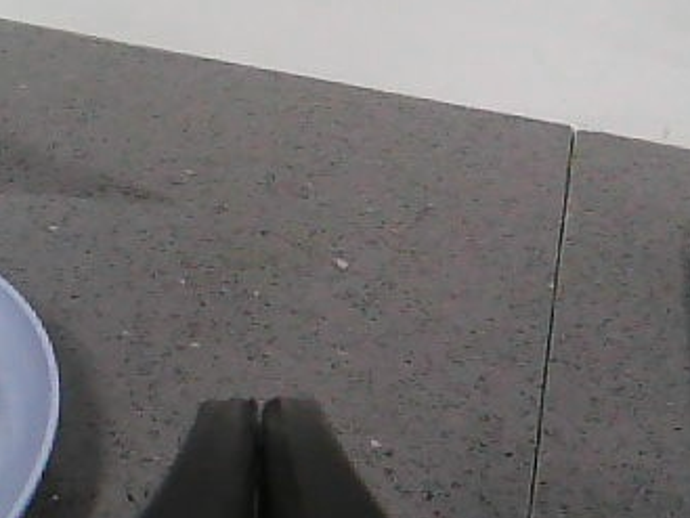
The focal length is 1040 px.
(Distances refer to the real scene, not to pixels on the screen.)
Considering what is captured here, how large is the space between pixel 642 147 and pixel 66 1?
1.185 feet

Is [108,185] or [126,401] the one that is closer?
[126,401]

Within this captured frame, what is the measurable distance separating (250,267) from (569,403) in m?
0.141

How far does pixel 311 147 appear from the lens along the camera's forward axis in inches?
22.17

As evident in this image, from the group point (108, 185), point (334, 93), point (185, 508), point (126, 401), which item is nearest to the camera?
point (185, 508)

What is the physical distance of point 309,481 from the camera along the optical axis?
97 mm

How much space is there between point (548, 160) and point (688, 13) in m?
0.104

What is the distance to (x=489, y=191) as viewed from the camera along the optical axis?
1.787 ft

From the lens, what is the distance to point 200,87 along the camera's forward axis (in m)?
0.614

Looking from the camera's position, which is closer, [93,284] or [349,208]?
[93,284]

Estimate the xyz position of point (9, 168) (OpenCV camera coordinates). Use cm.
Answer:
(-16.2, -4.4, 49.5)

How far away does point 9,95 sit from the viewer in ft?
1.857

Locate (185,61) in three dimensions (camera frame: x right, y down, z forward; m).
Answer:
(-0.099, -0.124, 0.646)

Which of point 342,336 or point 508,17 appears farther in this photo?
point 508,17

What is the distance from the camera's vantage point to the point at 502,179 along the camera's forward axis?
1.834 feet

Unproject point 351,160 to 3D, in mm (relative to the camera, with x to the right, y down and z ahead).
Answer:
(4, -53, 555)

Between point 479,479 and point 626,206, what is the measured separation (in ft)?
0.794

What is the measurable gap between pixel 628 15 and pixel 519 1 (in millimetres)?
58

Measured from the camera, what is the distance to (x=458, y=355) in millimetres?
416

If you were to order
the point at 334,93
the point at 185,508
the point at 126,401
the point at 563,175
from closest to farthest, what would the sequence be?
the point at 185,508
the point at 126,401
the point at 563,175
the point at 334,93

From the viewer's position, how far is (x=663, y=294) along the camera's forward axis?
1.577 ft

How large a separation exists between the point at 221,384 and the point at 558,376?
0.133 m

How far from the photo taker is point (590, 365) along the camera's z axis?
423 millimetres
